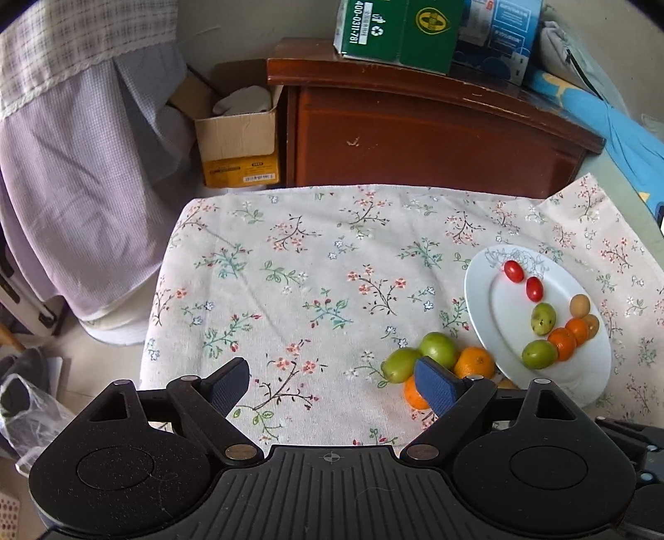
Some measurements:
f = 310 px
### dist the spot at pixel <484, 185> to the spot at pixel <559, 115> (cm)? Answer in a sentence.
The straight-line distance between the spot at pixel <484, 185> and the spot at pixel <559, 115> is 16.0 centimetres.

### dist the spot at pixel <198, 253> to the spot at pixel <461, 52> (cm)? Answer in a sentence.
The straight-line distance between the spot at pixel <198, 253> and the spot at pixel <461, 52> is 56.4 centimetres.

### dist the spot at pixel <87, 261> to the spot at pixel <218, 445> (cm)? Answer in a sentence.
The straight-line distance between the spot at pixel <87, 261> and the spot at pixel <218, 445> is 50.0 centimetres.

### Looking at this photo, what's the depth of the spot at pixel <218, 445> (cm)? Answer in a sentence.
The spot at pixel <218, 445> has a depth from the camera of 6.1 centimetres.

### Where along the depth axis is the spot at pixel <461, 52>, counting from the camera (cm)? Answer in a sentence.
The spot at pixel <461, 52> is at a depth of 41.7 centimetres.

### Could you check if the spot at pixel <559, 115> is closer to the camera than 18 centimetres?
No

